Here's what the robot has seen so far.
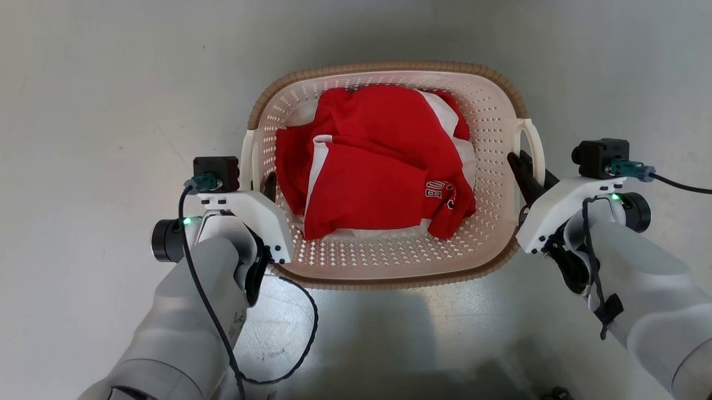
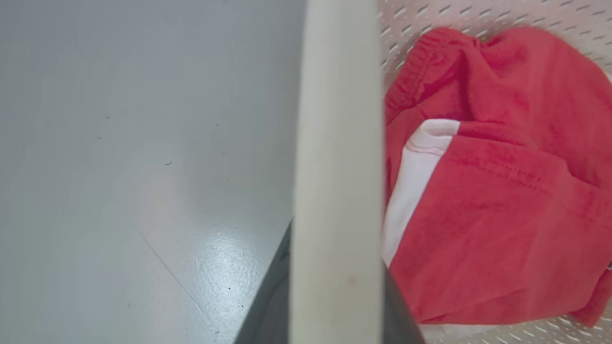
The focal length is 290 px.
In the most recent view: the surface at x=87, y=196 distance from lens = 196 mm
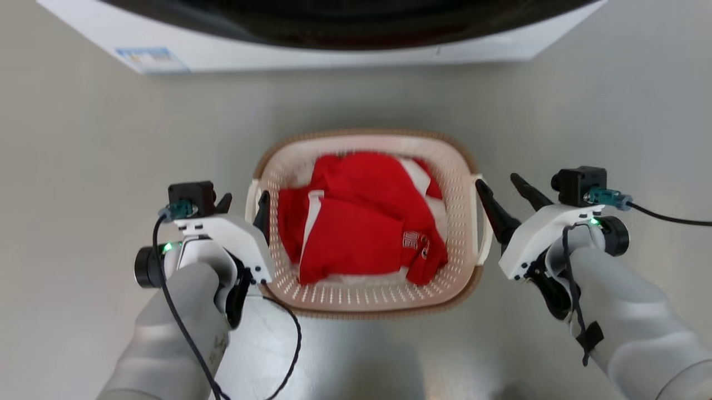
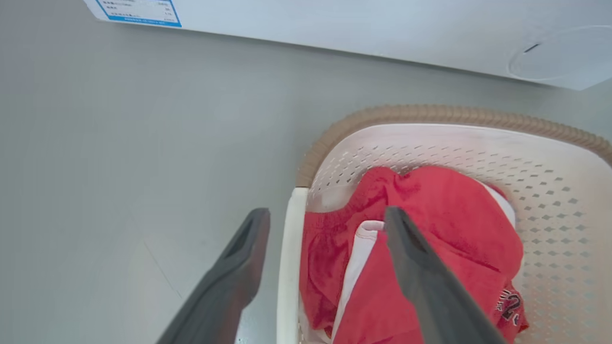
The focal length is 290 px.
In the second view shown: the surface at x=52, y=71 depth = 191 mm
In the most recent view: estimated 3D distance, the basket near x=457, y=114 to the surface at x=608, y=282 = 209 mm
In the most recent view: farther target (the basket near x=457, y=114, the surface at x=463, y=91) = the surface at x=463, y=91
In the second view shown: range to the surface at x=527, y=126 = 154 mm
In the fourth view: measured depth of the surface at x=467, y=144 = 222 mm
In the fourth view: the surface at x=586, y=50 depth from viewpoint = 244 mm
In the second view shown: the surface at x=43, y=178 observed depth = 193 mm
